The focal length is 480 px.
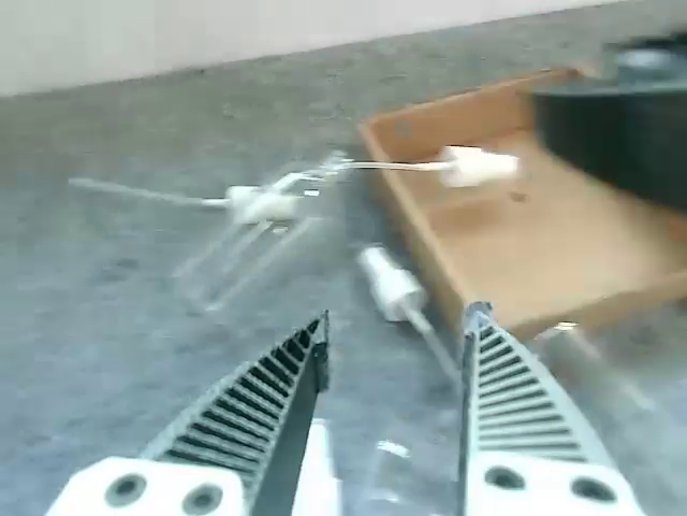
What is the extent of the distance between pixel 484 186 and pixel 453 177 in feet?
0.081

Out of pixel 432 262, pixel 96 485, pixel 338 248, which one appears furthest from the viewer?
pixel 338 248

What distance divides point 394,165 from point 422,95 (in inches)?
3.68

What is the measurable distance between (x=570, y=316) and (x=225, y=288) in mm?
182

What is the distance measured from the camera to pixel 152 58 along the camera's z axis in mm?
404

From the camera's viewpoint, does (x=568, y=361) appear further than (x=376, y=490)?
Yes

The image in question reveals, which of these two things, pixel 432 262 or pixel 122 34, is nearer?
pixel 432 262

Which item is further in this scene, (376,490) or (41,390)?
(41,390)

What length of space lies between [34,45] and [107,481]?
419mm

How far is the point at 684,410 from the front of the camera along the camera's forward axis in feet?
0.740

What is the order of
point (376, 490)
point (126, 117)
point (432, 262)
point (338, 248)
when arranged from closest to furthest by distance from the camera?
point (376, 490) < point (432, 262) < point (338, 248) < point (126, 117)

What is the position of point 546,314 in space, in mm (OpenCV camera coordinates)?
(90, 26, 215)

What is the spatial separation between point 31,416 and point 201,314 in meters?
0.093

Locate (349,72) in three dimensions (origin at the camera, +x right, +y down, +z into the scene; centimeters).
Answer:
(0.5, -15.4, 41.0)

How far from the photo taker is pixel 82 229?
315 millimetres

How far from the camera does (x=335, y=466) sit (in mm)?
216

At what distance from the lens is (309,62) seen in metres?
0.422

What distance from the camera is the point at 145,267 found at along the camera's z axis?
0.961 feet

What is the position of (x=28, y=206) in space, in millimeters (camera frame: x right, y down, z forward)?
(-214, -33, 330)

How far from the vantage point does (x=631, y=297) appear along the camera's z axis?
0.230m

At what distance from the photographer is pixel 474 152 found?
0.309 m

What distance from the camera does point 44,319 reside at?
273mm

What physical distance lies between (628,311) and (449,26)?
304 mm
